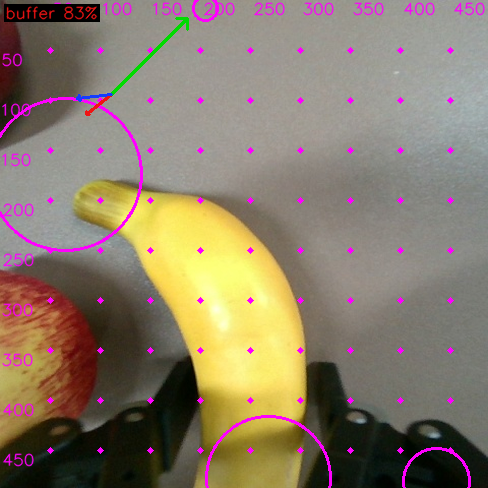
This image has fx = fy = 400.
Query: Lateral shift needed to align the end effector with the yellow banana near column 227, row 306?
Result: Left by 0.005 metres.
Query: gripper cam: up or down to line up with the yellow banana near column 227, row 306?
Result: Up.
